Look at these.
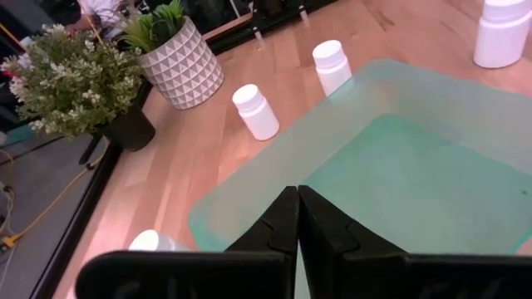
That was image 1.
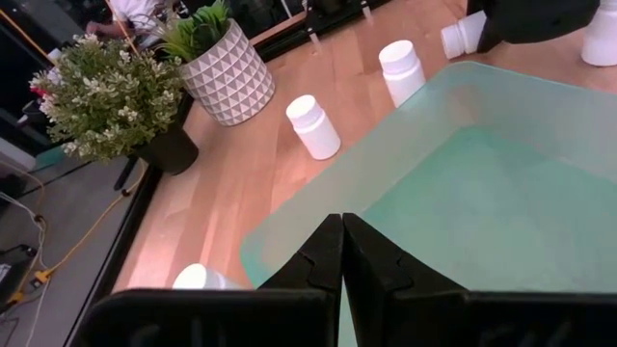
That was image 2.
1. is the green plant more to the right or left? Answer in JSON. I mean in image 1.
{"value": "left"}
